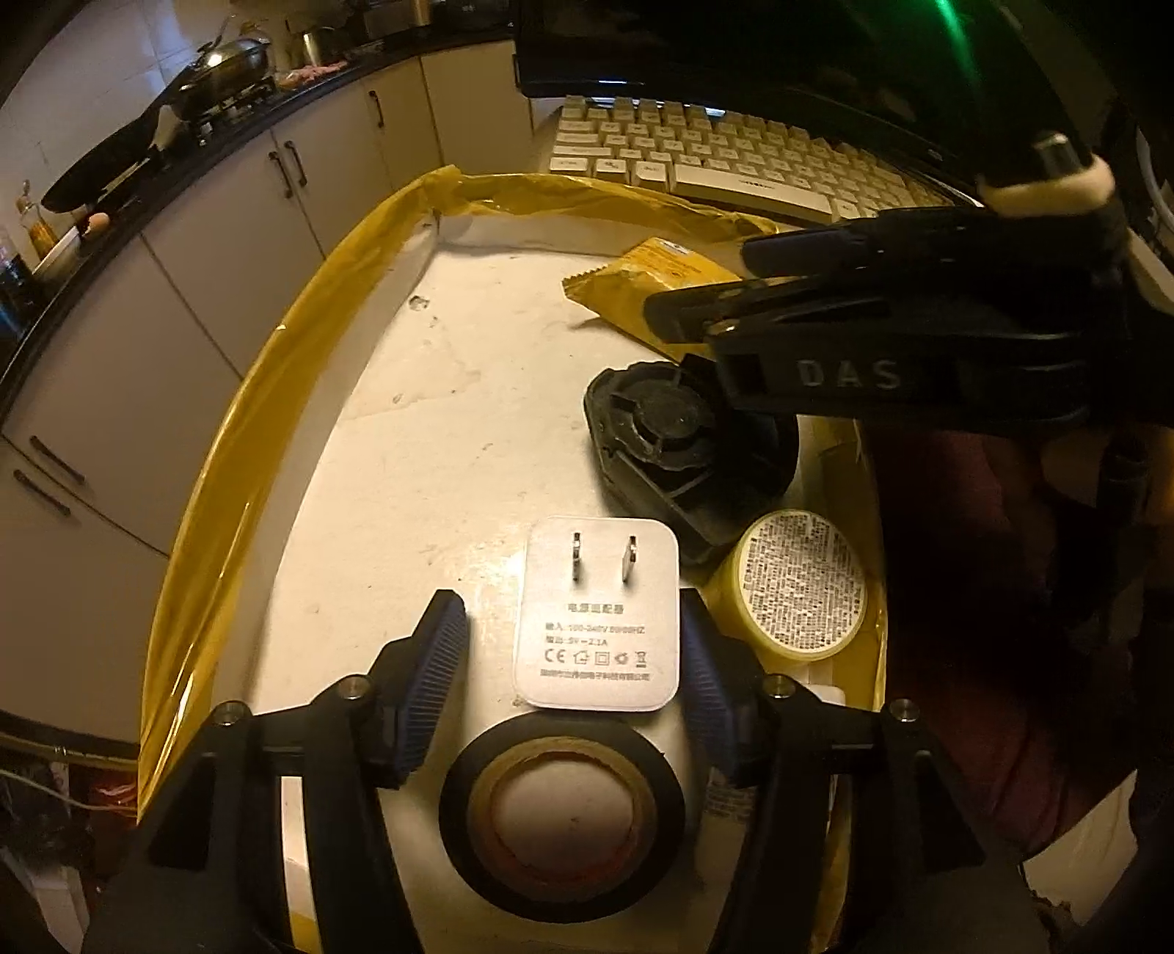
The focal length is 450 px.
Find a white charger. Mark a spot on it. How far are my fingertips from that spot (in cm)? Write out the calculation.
Where the fingertips would meet: at (564, 601), depth ≈ 13.1 cm
White charger: at (596, 615), depth ≈ 10.4 cm
Forward = object depth - fingertip depth = 10.4 - 13.1 = -2.7 cm
Right of the fingertips ≈ 0.8 cm
Down from the fingertips ≈ -0.3 cm
Distance = √(forward² + right² + down²) = √((-2.7)² + 0.8² + (-0.3)²) = 2.8 cm
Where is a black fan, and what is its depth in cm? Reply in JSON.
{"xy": [683, 448], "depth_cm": 12.5}
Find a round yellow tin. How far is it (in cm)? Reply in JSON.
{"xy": [797, 584], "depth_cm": 9.9}
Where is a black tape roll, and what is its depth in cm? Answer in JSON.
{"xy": [562, 808], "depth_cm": 10.0}
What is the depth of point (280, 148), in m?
0.610
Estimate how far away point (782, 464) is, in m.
0.121
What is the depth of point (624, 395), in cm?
13.3
